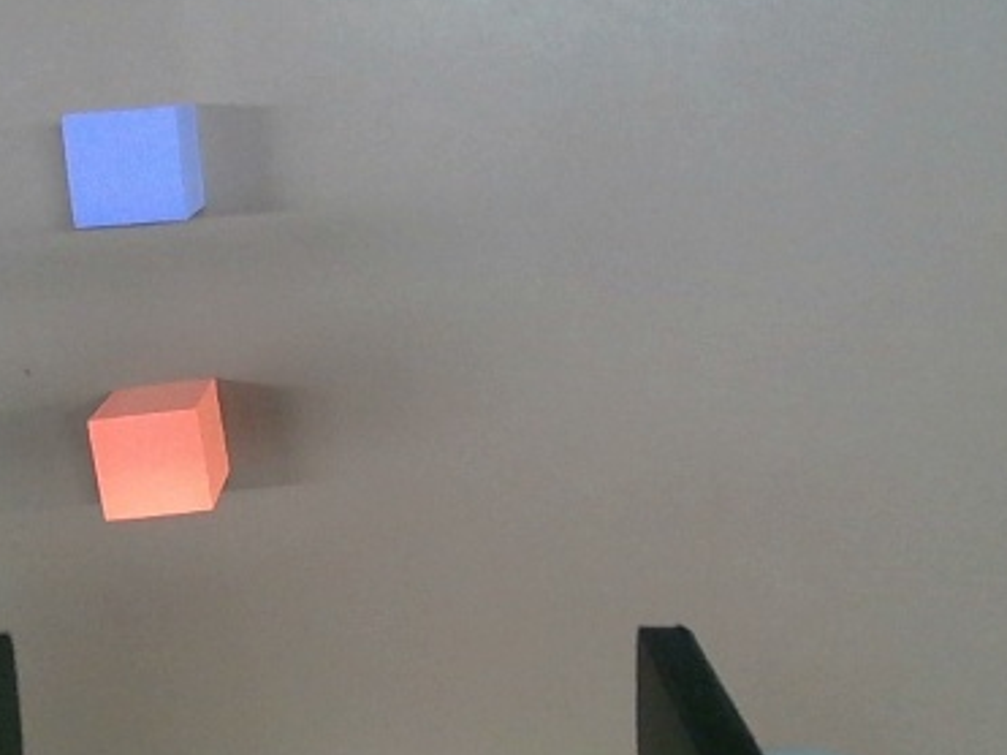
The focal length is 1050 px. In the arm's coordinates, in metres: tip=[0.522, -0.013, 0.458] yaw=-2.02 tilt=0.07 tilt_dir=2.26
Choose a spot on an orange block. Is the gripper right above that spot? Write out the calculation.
Orange block: at (158, 444)
Going straight down, the gripper lands at: (393, 230)
Error right in the picture ≈ -0.129 m
Error up in the picture ≈ -0.110 m
Picture right, in the arm's axes = (cos(yaw), sin(yaw)) = (cos(-2.02), sin(-2.02)) = (-0.434, -0.901)
Picture up, in the arm's axes = (-sin(yaw), cos(yaw)) = (0.901, -0.434)
Move = error right * picture right + error up * picture up = -0.129 * (-0.434, -0.901) + (-0.110) * (0.901, -0.434) = (-0.043, 0.164) m
Target = tip + move = (0.522, -0.013) + (-0.043, 0.164) = (0.479, 0.151) m
Length of the move = sqrt((-0.043)^2 + 0.164^2) = 0.170 m
Lined up (within 0.02 m)? 0.170 >= 0.02, so no
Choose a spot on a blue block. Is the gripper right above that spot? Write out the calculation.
Blue block: at (134, 167)
Going straight down, the gripper lands at: (393, 230)
Error right in the picture ≈ -0.133 m
Error up in the picture ≈ 0.044 m
Picture right, in the arm's axes = (cos(yaw), sin(yaw)) = (cos(-2.02), sin(-2.02)) = (-0.434, -0.901)
Picture up, in the arm's axes = (-sin(yaw), cos(yaw)) = (0.901, -0.434)
Move = error right * picture right + error up * picture up = -0.133 * (-0.434, -0.901) + 0.044 * (0.901, -0.434) = (0.097, 0.101) m
Target = tip + move = (0.522, -0.013) + (0.097, 0.101) = (0.619, 0.088) m
Length of the move = sqrt(0.097^2 + 0.101^2) = 0.140 m
Lined up (within 0.02 m)? 0.140 >= 0.02, so no
